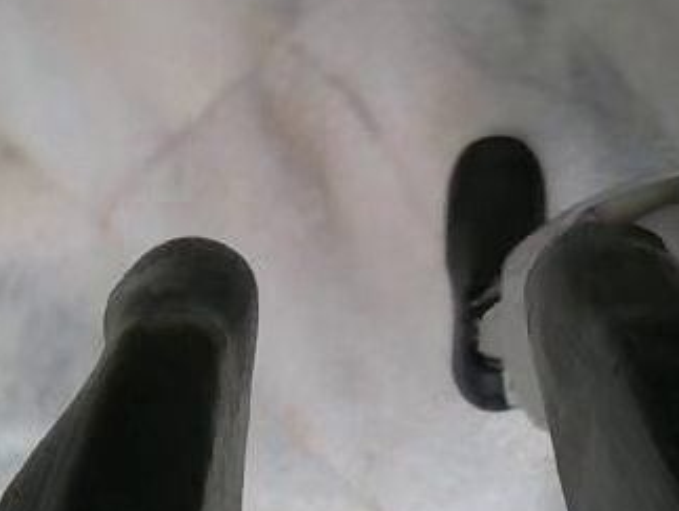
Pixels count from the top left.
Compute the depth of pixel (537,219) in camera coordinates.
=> Roughly 580 mm.
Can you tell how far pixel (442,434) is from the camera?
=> Roughly 608 mm.
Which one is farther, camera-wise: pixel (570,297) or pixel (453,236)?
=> Pixel (453,236).
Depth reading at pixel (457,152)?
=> Roughly 590 mm.
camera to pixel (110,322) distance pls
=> Roughly 85 mm.
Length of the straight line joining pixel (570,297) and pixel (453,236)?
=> Roughly 503 mm.
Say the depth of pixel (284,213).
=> Roughly 601 mm.
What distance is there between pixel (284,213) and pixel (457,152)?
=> Roughly 127 mm.
